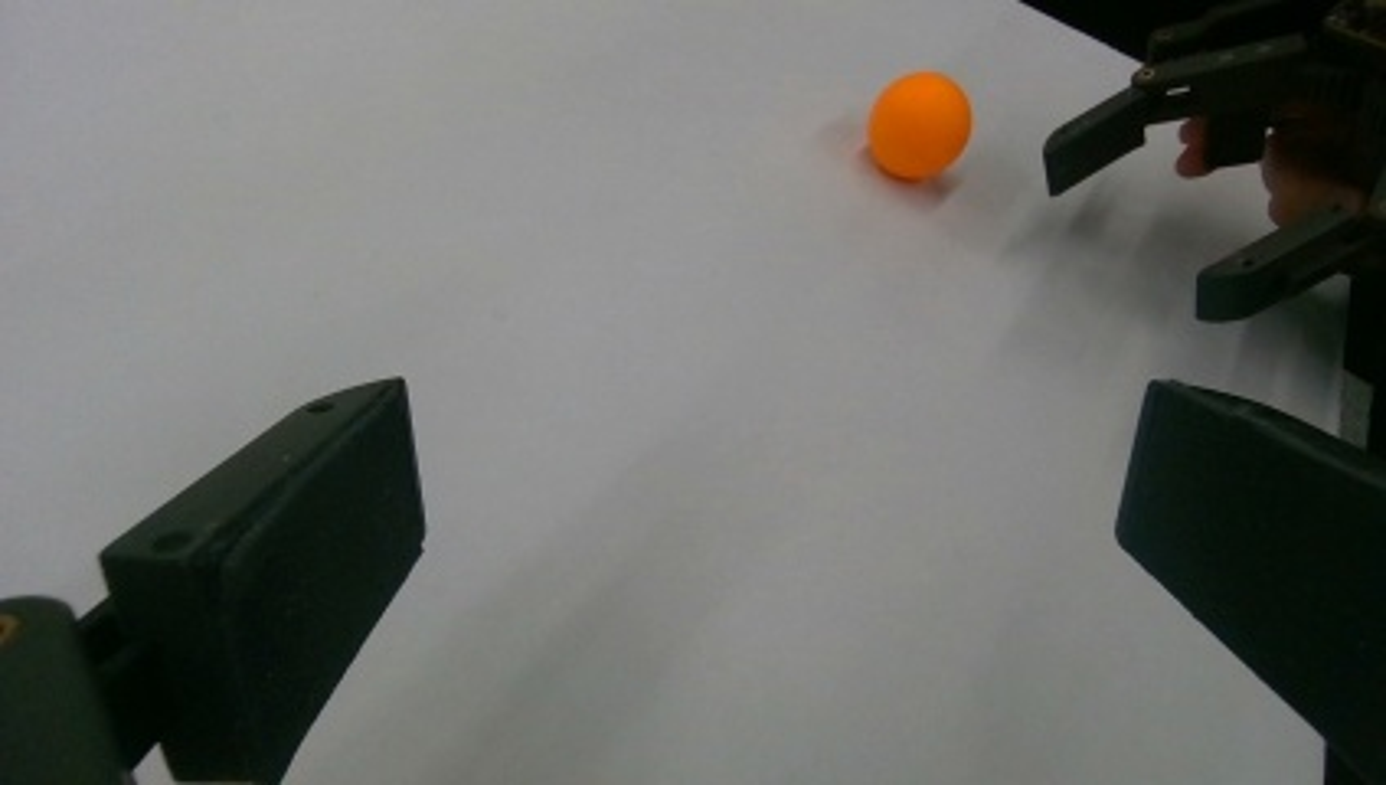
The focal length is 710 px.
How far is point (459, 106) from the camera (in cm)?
25.9
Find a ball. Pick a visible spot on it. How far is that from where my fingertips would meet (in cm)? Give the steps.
Where the fingertips would meet: pixel (757, 433), depth ≈ 11.2 cm
Ball: pixel (920, 122), depth ≈ 26.8 cm
Ahead = object depth - fingertip depth = 26.8 - 11.2 = 15.6 cm
Right of the fingertips ≈ 7.7 cm
Down from the fingertips ≈ -10.9 cm
Distance = √(ahead² + right² + down²) = √(15.6² + 7.7² + (-10.9)²) = 20.5 cm
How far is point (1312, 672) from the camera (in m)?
0.070
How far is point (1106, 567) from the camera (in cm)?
20.4
